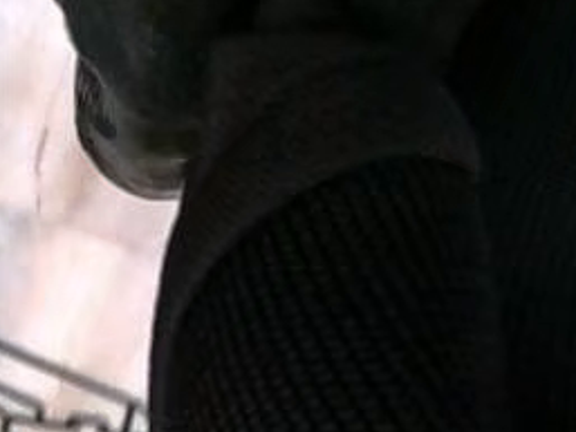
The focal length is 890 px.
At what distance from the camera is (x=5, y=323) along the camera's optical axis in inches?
38.94

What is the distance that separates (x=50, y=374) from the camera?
0.987 m

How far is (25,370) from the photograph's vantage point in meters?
0.996

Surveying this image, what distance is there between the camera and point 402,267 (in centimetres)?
5.6

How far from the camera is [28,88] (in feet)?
2.998

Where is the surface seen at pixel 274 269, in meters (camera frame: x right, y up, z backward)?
(-0.001, -0.003, -0.057)

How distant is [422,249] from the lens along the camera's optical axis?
57 millimetres

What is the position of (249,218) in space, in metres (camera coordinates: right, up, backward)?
(-0.003, 0.000, -0.058)

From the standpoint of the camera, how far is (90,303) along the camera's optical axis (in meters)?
0.953

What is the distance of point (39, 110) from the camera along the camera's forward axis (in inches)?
36.07

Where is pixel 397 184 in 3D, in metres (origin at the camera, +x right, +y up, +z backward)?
(0.007, 0.002, -0.057)

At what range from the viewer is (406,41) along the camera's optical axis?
0.067 meters
